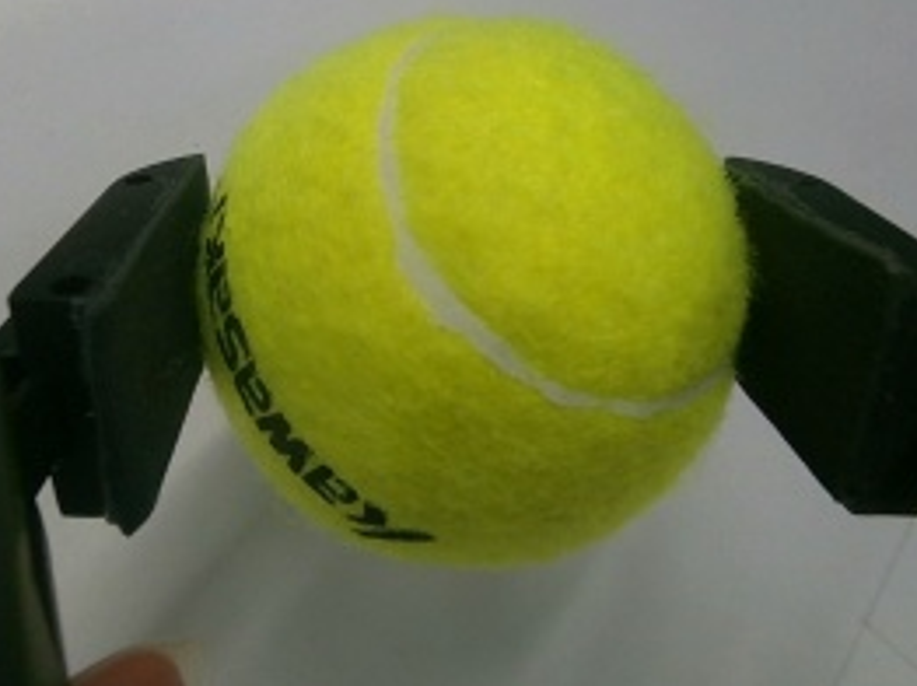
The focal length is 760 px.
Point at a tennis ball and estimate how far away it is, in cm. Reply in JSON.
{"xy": [470, 285], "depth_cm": 7.6}
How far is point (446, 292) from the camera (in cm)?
7.6
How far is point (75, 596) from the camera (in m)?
0.13
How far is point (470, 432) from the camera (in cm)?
7.9
